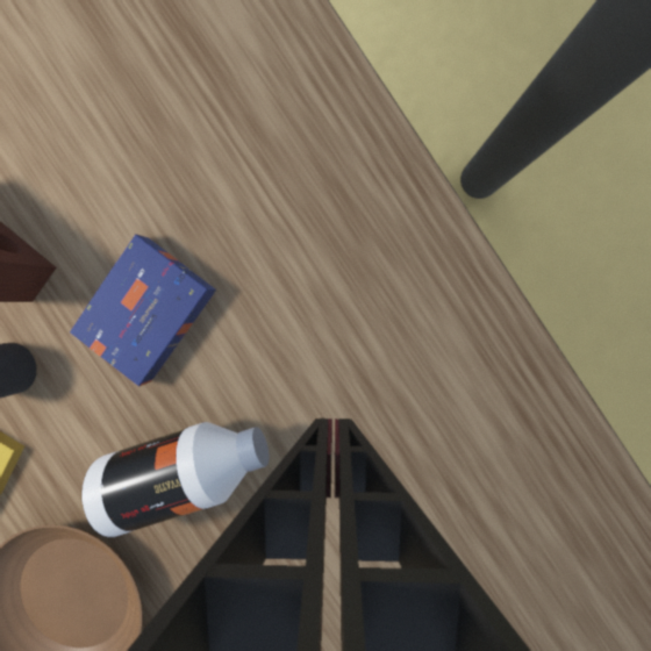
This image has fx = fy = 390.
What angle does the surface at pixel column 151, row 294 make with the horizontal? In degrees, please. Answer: 0
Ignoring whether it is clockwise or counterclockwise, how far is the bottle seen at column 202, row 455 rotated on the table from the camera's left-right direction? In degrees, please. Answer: 20
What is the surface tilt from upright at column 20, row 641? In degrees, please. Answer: 53
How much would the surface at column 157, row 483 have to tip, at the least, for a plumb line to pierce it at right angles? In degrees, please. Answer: 11
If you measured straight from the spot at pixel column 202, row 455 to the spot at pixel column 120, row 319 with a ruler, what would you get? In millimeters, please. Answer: 129
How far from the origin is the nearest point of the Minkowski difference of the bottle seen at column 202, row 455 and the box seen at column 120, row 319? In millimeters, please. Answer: 43
